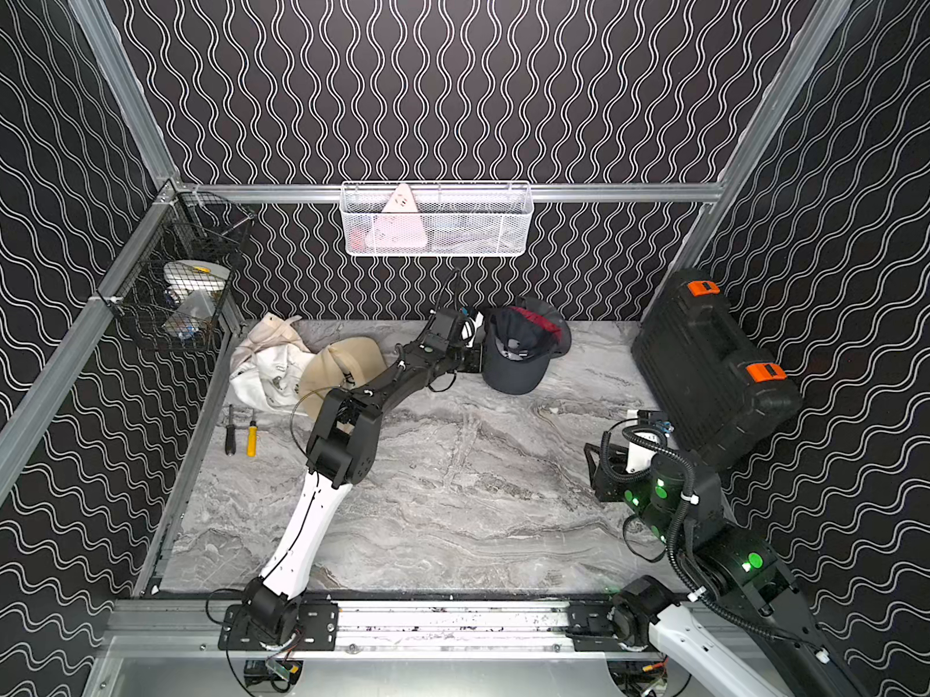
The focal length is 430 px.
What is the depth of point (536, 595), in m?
0.806
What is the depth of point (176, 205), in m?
0.915
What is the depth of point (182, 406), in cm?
101.2
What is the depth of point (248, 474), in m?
0.942
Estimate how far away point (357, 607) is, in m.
0.792
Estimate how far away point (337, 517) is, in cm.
88.7
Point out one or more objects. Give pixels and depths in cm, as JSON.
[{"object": "cream cap with text", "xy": [271, 330], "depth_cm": 115.2}, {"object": "white cap at back", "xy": [271, 378], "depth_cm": 104.7}, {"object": "black tool case", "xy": [693, 363], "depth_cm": 89.1}, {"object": "pink triangle card", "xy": [399, 225], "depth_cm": 88.4}, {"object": "aluminium back crossbar", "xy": [184, 189], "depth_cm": 92.7}, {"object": "aluminium base rail", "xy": [394, 624], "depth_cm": 77.3}]
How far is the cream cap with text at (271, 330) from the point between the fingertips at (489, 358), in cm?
57.7
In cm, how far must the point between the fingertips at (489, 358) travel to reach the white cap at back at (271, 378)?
52.4
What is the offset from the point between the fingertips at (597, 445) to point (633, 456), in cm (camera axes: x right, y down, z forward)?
1.7, 0.1, -8.4
